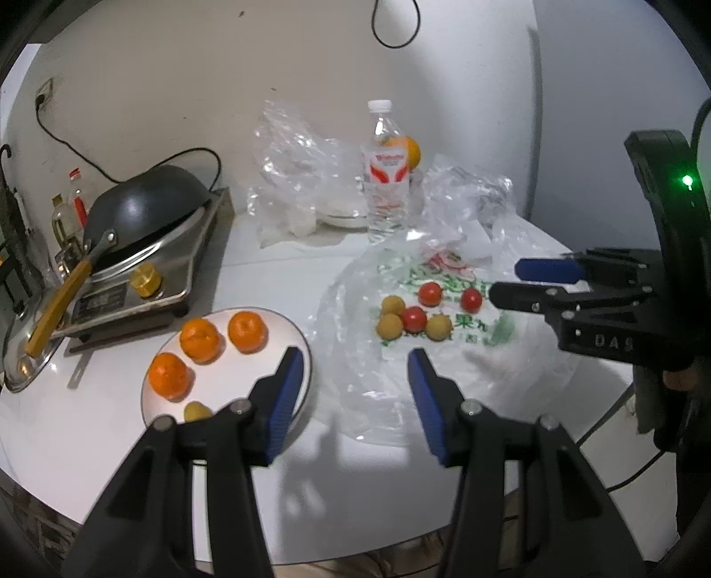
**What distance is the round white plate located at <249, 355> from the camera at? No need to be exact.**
26 centimetres

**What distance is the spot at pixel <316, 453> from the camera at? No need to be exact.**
18 centimetres

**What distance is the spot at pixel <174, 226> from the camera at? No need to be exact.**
37 centimetres

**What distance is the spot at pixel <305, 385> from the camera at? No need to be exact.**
20 centimetres

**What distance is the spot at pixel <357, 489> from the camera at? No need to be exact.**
16 centimetres

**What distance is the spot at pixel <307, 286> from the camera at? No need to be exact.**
36 centimetres

